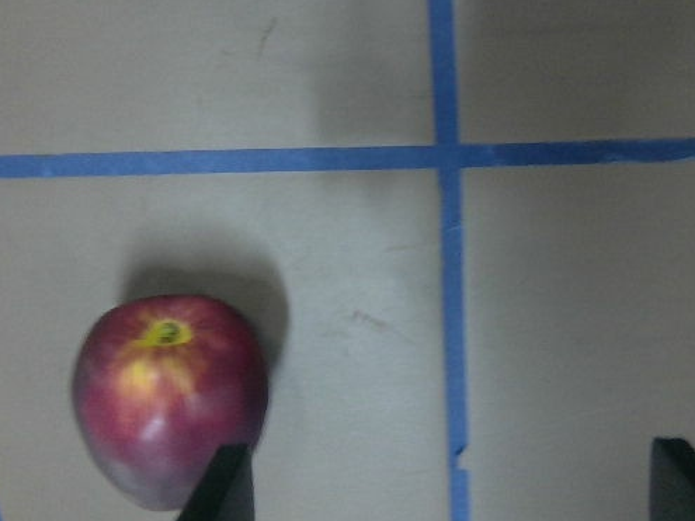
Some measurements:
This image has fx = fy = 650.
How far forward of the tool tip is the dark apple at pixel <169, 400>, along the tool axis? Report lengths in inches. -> roughly 3.0 in
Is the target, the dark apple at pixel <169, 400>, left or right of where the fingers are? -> left
